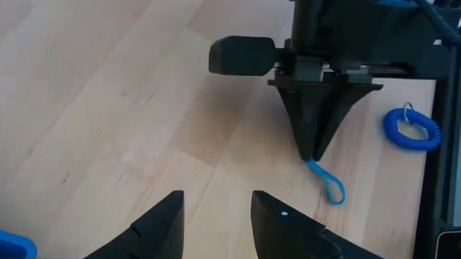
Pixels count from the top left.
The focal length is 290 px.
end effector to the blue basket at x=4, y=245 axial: 3.7cm
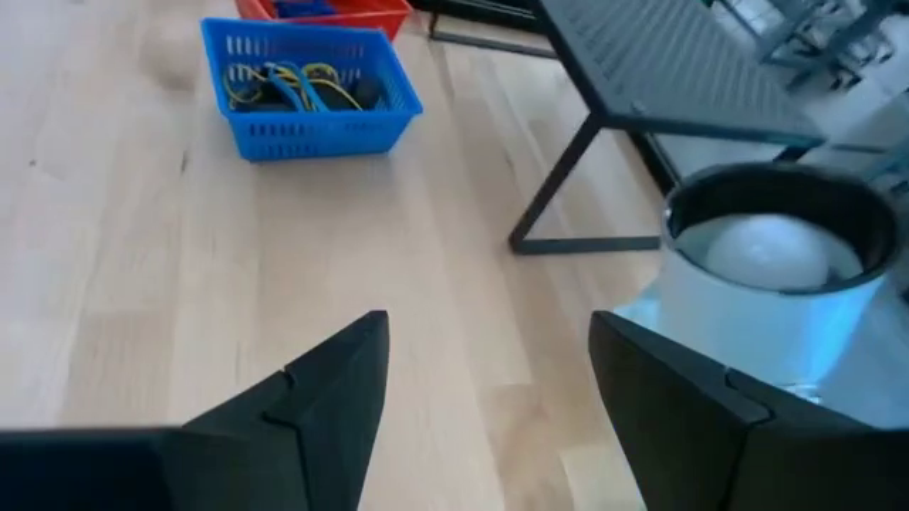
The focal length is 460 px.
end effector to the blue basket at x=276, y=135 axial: 25.9cm
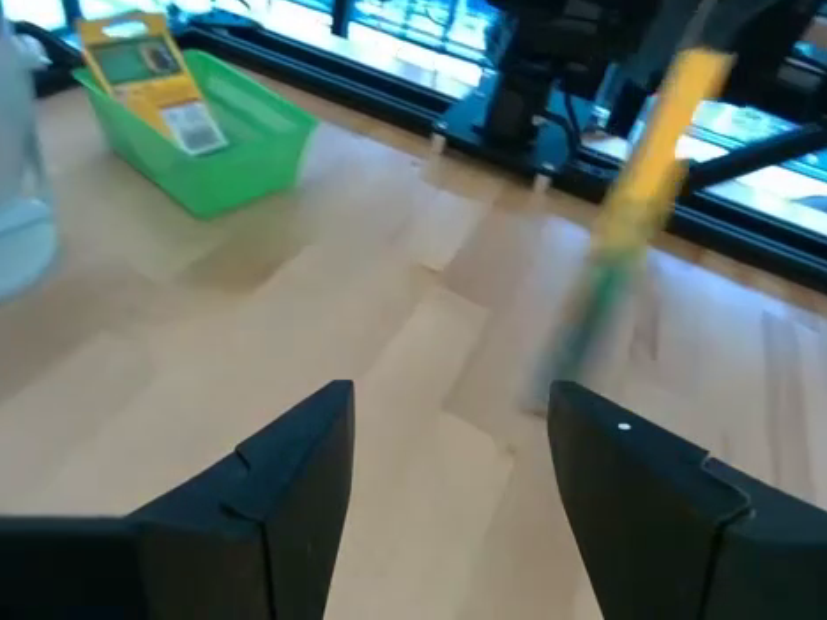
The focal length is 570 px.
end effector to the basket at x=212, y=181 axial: 29.5cm
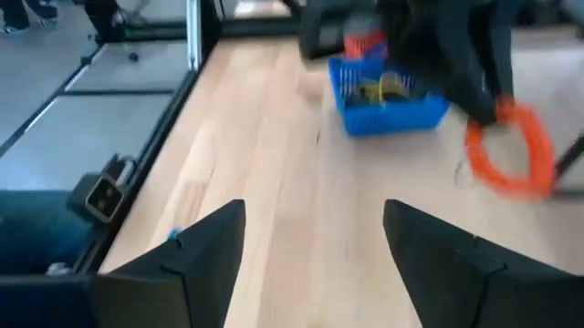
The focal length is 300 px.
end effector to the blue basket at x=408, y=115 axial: 28.1cm
